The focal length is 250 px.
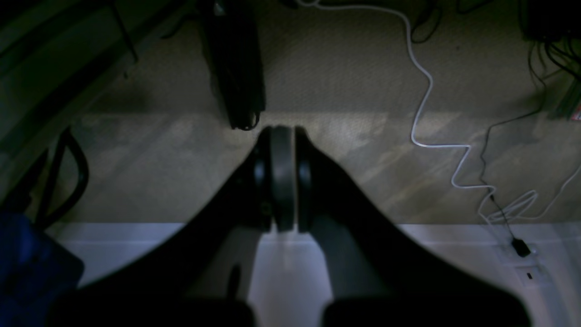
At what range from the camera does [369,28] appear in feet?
1.883

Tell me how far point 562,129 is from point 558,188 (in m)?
0.365

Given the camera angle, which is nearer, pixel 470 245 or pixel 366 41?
pixel 366 41

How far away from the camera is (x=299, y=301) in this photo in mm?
958

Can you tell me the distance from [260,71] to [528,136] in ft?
2.909

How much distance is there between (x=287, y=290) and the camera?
3.205ft

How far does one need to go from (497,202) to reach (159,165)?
4.473 ft

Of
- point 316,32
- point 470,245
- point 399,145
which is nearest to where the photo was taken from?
point 316,32

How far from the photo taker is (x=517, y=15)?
562mm

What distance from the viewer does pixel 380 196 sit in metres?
1.005

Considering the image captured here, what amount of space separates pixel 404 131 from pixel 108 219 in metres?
1.224

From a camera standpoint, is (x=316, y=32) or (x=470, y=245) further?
(x=470, y=245)

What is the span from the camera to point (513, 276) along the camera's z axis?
1.047m

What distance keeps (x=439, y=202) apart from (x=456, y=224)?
23.0cm

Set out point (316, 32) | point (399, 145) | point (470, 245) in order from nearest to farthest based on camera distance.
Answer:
point (316, 32), point (399, 145), point (470, 245)

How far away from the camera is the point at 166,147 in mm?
812

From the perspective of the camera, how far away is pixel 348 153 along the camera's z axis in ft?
2.754

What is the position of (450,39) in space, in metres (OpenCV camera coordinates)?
(0.385, -0.299, 0.595)

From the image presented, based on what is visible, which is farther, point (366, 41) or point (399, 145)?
point (399, 145)

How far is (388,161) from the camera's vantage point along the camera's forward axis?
869 mm

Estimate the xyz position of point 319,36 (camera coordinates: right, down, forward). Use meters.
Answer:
(0.066, -0.299, 0.583)

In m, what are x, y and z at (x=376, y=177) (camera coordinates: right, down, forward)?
(0.319, 0.052, 0.927)

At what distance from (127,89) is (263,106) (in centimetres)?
37.3
